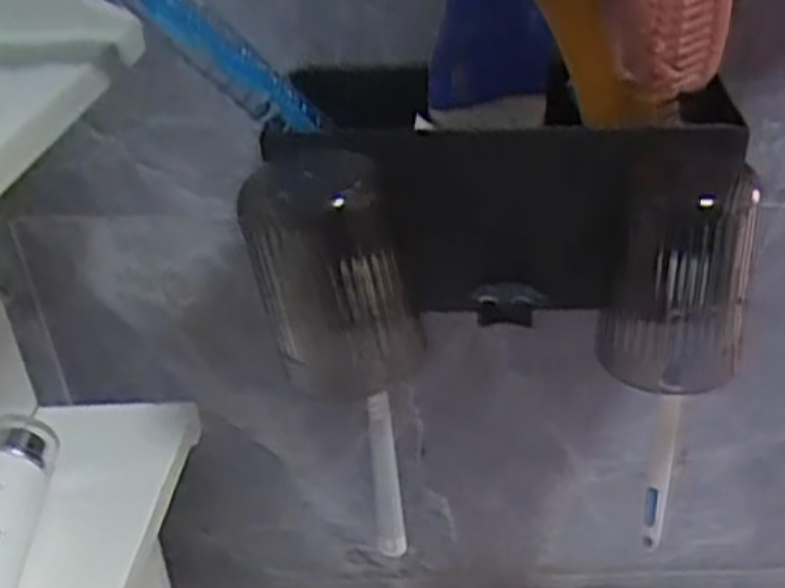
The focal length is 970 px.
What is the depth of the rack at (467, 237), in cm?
45.5
